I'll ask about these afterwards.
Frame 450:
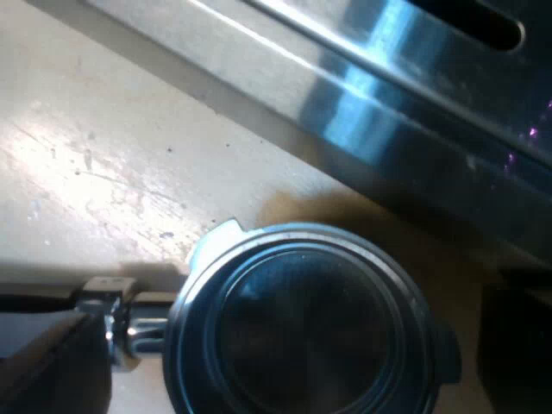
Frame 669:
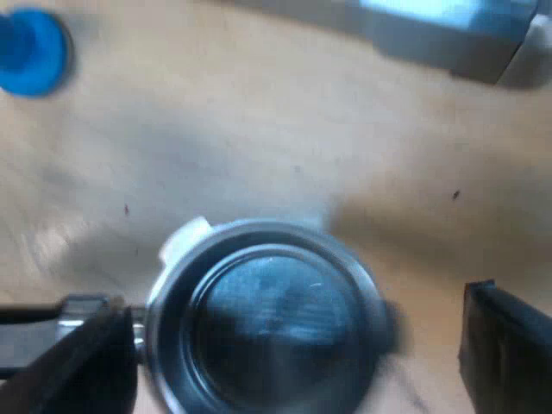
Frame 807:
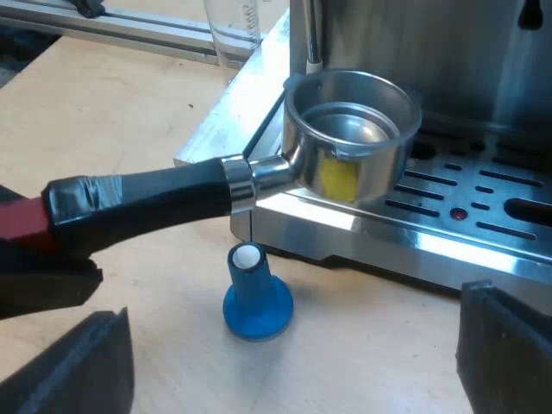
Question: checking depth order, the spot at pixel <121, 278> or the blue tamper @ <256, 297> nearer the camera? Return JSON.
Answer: {"answer": "blue tamper @ <256, 297>"}

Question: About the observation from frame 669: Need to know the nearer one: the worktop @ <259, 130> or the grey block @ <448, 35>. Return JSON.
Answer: {"answer": "grey block"}

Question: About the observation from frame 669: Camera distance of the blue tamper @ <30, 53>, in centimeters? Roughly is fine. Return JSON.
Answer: {"answer_cm": 30}

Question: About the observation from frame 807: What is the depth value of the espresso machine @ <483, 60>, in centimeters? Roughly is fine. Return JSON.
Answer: {"answer_cm": 37}

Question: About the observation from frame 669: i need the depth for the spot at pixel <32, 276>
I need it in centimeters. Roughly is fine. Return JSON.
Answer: {"answer_cm": 32}

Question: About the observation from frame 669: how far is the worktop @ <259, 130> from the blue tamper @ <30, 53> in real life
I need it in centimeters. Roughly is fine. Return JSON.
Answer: {"answer_cm": 14}

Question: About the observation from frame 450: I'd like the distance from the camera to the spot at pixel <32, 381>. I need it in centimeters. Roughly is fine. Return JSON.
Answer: {"answer_cm": 8}

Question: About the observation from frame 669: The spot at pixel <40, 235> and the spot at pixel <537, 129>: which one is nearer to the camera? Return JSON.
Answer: {"answer": "spot at pixel <537, 129>"}

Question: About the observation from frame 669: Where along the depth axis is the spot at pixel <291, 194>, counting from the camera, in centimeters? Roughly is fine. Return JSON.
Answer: {"answer_cm": 29}

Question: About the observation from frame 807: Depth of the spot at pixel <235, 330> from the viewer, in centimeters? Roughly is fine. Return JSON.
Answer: {"answer_cm": 36}

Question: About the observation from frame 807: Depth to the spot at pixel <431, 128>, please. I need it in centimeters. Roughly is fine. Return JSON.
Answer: {"answer_cm": 41}

